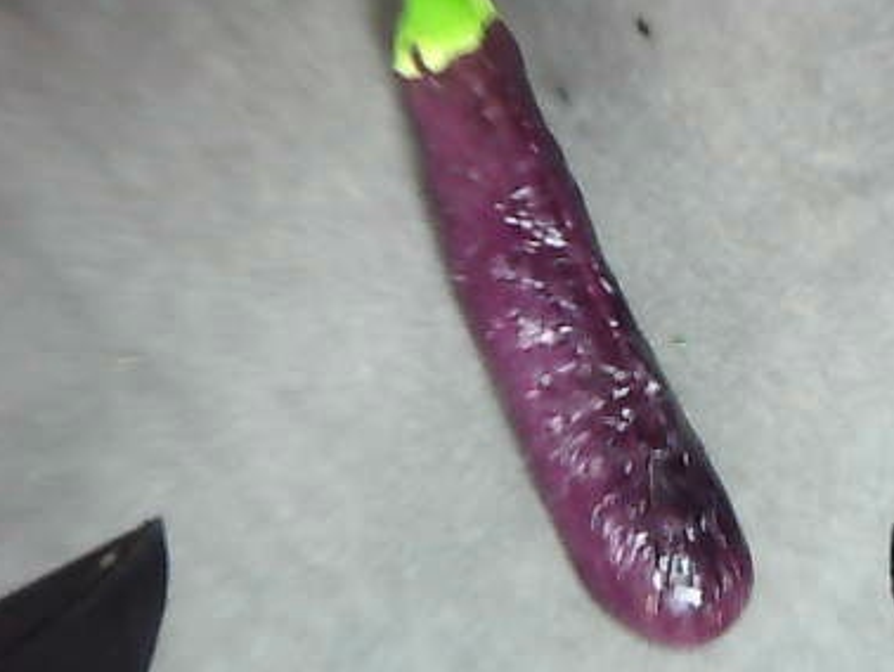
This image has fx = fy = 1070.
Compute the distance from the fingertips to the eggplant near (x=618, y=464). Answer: 10.5 centimeters.
